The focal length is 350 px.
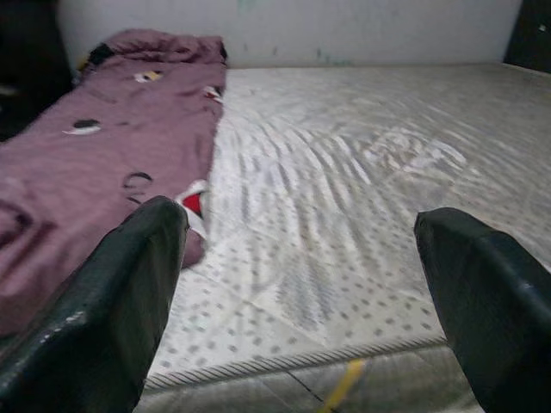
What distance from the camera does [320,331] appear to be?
33.4cm

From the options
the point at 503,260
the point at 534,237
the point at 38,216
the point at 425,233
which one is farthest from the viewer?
the point at 534,237

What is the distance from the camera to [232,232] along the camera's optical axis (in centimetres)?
47.0

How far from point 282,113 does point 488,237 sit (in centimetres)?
89.0

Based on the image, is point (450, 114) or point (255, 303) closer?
point (255, 303)

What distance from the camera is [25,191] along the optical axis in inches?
15.08

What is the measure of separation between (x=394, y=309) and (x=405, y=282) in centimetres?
4.4

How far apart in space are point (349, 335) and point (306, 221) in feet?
0.63

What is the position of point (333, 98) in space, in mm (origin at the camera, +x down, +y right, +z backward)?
(-314, 177, -1063)

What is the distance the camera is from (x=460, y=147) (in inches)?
28.64

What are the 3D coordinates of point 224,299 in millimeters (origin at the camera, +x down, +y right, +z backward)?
(102, -53, -366)

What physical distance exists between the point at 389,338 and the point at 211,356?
0.539ft

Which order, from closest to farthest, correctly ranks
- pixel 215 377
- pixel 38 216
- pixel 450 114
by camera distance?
pixel 215 377 → pixel 38 216 → pixel 450 114

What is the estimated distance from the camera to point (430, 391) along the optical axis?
316 mm

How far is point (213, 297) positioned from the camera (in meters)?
0.37

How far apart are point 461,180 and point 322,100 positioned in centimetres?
54.5

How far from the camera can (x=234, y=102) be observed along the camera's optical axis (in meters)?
1.01

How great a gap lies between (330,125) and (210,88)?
1.271 feet

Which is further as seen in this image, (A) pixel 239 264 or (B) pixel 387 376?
(A) pixel 239 264

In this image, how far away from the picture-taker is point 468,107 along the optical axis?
0.99 m

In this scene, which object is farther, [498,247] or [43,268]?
[43,268]

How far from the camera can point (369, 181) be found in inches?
23.59

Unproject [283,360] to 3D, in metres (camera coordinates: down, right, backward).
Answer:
(0.139, 0.007, -0.306)
